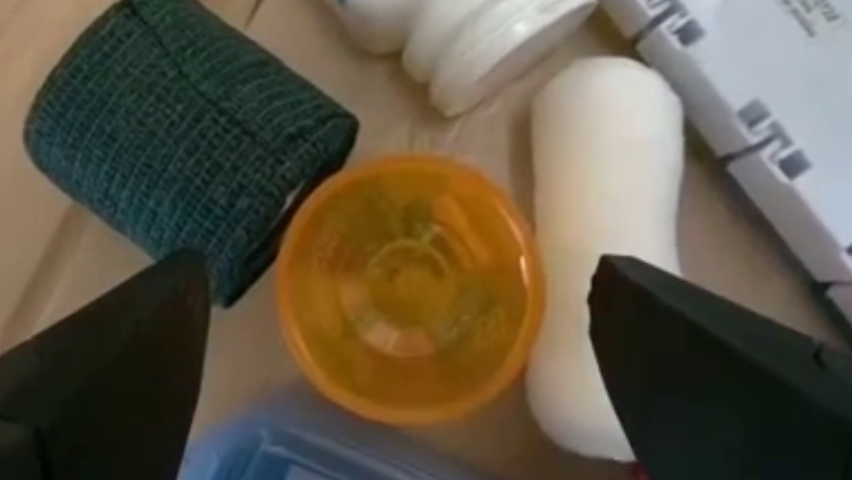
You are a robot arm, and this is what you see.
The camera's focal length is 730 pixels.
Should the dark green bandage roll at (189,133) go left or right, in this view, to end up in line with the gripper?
Right.
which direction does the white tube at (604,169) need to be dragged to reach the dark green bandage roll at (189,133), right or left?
Left.
